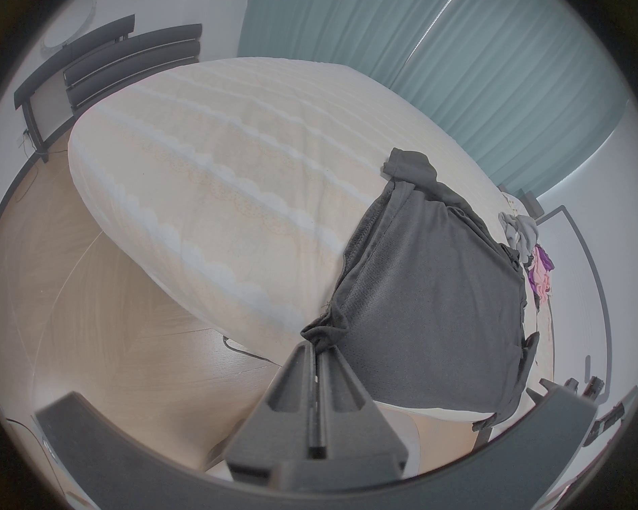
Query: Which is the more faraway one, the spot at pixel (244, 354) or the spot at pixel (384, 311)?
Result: the spot at pixel (244, 354)
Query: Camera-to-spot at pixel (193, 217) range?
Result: roughly 0.118 metres
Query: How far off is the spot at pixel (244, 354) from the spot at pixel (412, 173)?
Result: roughly 0.561 metres
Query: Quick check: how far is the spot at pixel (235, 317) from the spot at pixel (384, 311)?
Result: roughly 0.115 metres
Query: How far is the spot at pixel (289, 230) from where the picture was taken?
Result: roughly 0.142 metres
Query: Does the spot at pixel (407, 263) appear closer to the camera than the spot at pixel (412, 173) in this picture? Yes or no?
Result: yes
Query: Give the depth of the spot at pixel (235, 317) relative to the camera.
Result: roughly 0.119 metres
